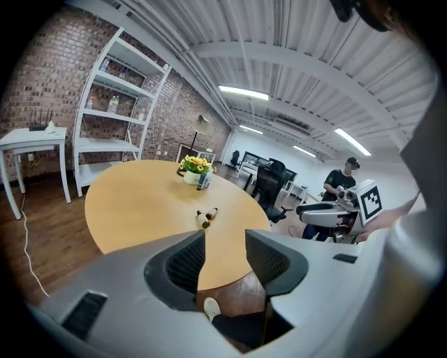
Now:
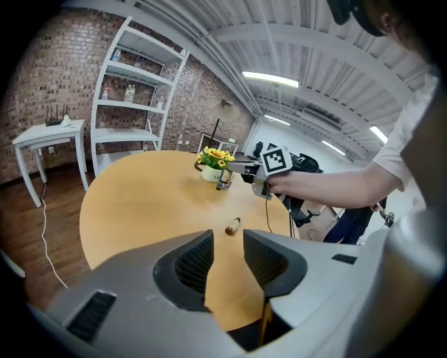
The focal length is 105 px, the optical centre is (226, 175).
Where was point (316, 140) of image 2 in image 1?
[288, 146]
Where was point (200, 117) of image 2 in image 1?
[178, 128]
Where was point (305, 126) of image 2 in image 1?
[277, 134]
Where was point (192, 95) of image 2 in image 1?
[171, 107]
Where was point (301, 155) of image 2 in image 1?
[270, 159]
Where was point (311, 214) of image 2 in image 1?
[284, 209]
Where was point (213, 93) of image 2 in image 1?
[191, 105]
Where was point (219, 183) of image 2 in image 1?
[199, 184]
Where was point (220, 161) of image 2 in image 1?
[199, 166]
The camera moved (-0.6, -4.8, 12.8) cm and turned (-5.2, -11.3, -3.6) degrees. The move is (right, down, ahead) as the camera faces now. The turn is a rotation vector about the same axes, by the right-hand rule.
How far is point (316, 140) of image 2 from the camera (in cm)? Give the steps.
In image 1: (288, 146)
Lens distortion: too large to triangulate
Estimated depth ≈ 402.1 cm
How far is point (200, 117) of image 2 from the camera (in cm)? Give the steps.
In image 1: (178, 128)
Lens distortion: too large to triangulate
Estimated depth ≈ 271.3 cm
